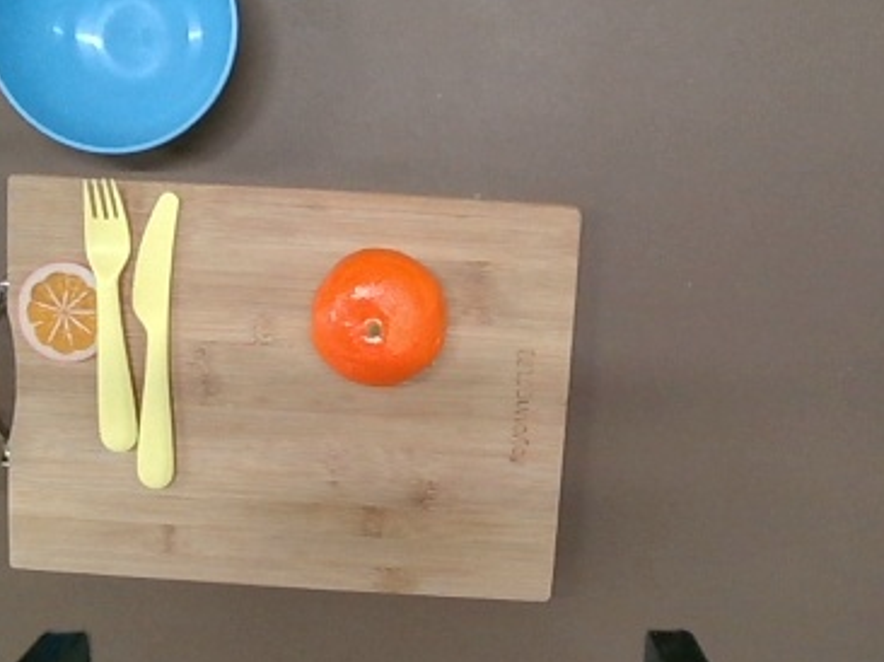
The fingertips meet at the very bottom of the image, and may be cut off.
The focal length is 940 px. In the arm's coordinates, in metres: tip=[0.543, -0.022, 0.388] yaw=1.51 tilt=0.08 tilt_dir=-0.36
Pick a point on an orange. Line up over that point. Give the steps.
Orange: at (382, 312)
Going straight down, the gripper lands at: (424, 317)
Gap right in the image ≈ -0.022 m
Gap up in the image ≈ 0.004 m
Image right, in the arm's axes = (cos(yaw), sin(yaw)) = (cos(1.51), sin(1.51)) = (0.061, 0.998)
Image up, in the arm's axes = (-sin(yaw), cos(yaw)) = (-0.998, 0.061)
Move = gap right × image right + gap up × image up = -0.022 × (0.061, 0.998) + 0.004 × (-0.998, 0.061) = (-0.005, -0.022) m
Target = tip + move = (0.543, -0.022) + (-0.005, -0.022) = (0.538, -0.044) m
Distance to move = √((-0.005)² + (-0.022)²) = 0.023 m
Lined up already (within 0.02 m)? 0.023 ≥ 0.02, so no
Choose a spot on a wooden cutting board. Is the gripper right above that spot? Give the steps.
Wooden cutting board: at (317, 482)
Going straight down, the gripper lands at: (424, 317)
Gap right in the image ≈ -0.069 m
Gap up in the image ≈ -0.108 m
Image right, in the arm's axes = (cos(yaw), sin(yaw)) = (cos(1.51), sin(1.51)) = (0.061, 0.998)
Image up, in the arm's axes = (-sin(yaw), cos(yaw)) = (-0.998, 0.061)
Move = gap right × image right + gap up × image up = -0.069 × (0.061, 0.998) + (-0.108) × (-0.998, 0.061) = (0.104, -0.075) m
Target = tip + move = (0.543, -0.022) + (0.104, -0.075) = (0.647, -0.097) m
Distance to move = √(0.104² + (-0.075)²) = 0.128 m
Lined up (within 0.02 m)? 0.128 ≥ 0.02, so no
